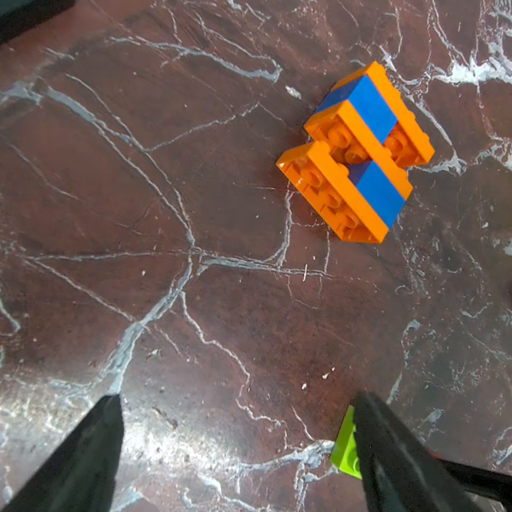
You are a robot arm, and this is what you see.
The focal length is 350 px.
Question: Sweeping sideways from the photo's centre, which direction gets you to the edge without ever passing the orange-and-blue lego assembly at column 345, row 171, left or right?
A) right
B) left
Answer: B

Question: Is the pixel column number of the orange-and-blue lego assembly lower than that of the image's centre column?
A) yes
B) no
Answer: B

